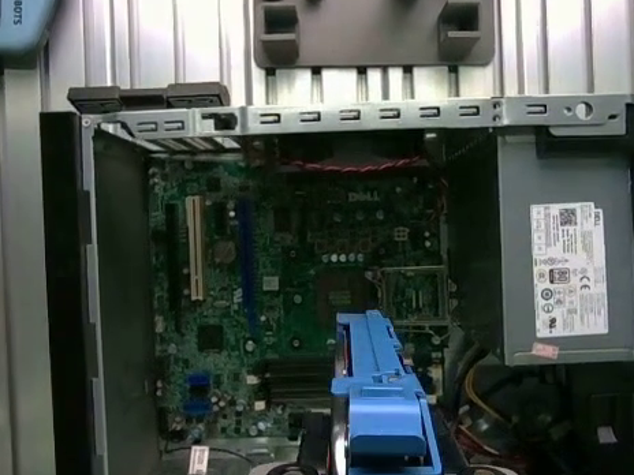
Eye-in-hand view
camera depth of pixel (37, 393) ... 0.487 meters
pixel (3, 156) depth from viewpoint ... 0.479 meters
farther item, pixel (563, 118) vs pixel (174, 430) ... Pixel (174, 430)
pixel (570, 199) depth from viewpoint ... 0.307 meters
deeper of pixel (0, 212) and pixel (413, 135) ... Pixel (0, 212)
